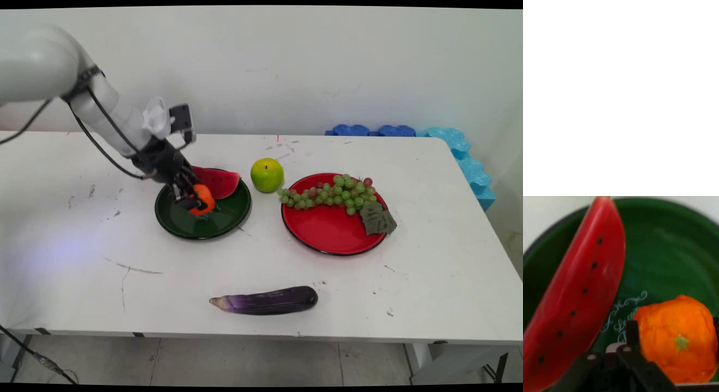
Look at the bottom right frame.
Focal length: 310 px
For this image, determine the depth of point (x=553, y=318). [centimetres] 20 cm
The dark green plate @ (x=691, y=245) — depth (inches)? 10 in
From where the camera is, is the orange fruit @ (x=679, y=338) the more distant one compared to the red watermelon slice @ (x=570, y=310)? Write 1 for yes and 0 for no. 0
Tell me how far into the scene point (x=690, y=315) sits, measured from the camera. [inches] 7 in
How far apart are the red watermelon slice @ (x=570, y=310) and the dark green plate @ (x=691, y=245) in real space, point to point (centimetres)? 12 cm
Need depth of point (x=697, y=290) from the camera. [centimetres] 26 cm
